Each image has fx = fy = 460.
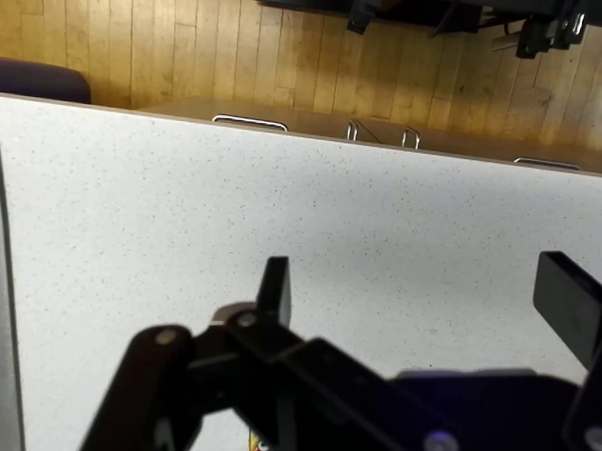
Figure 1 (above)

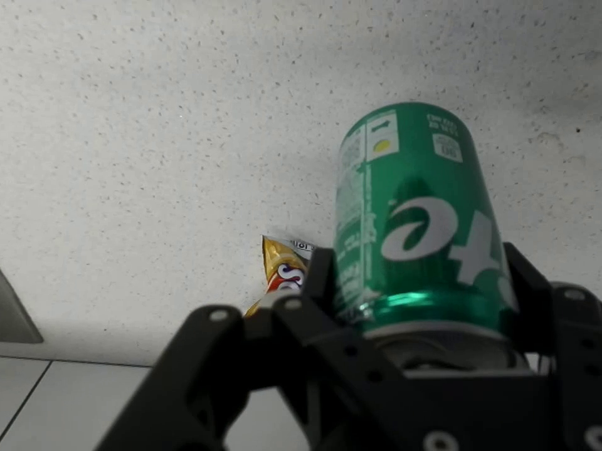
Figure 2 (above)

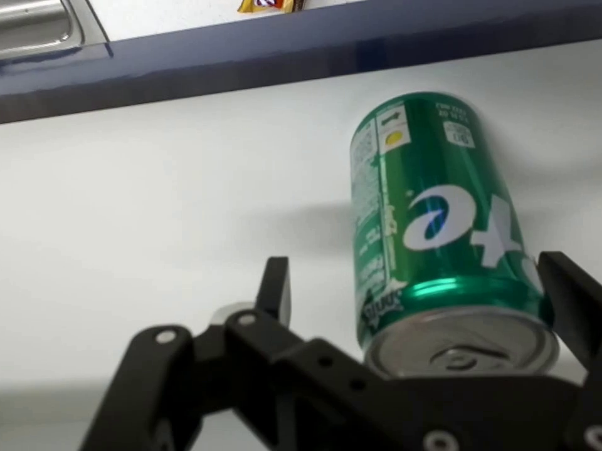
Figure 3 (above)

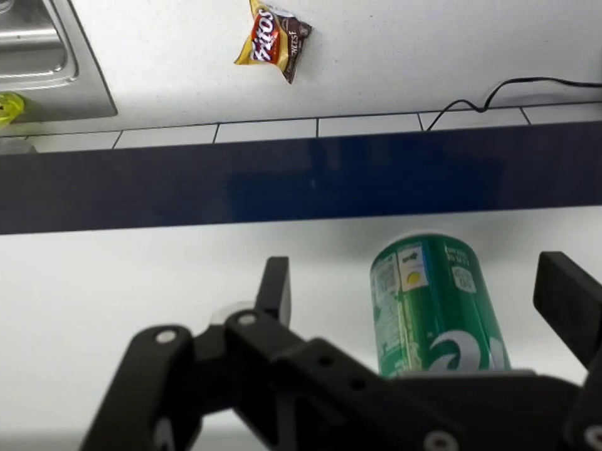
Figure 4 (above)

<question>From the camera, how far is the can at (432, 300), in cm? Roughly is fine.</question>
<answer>approximately 19 cm</answer>
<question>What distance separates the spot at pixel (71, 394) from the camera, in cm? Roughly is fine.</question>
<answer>approximately 36 cm</answer>
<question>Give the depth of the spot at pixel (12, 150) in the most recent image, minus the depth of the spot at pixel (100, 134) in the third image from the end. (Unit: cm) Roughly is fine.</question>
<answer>33 cm</answer>
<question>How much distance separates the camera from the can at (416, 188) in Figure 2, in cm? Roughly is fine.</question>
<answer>approximately 15 cm</answer>
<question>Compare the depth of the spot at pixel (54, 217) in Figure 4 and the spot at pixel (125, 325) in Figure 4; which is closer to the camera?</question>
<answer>the spot at pixel (54, 217) in Figure 4</answer>
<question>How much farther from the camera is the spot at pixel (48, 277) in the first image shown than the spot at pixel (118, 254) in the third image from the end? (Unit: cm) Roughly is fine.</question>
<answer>11 cm</answer>
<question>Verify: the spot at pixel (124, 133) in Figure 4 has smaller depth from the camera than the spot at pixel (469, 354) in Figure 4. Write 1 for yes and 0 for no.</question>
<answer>0</answer>
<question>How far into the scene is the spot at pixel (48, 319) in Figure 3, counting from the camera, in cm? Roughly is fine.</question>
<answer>approximately 32 cm</answer>
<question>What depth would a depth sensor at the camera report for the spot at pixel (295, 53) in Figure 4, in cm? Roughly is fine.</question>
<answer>approximately 79 cm</answer>
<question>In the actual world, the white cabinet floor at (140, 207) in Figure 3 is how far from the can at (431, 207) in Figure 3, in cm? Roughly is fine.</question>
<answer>approximately 15 cm</answer>
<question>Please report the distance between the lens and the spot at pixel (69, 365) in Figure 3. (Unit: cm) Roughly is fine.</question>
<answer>approximately 37 cm</answer>
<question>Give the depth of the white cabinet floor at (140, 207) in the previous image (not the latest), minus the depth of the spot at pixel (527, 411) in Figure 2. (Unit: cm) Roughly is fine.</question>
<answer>15 cm</answer>
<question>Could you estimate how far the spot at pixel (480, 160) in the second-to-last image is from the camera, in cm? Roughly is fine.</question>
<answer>approximately 16 cm</answer>
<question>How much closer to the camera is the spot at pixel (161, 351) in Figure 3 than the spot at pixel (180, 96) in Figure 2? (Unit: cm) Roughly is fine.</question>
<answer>25 cm</answer>
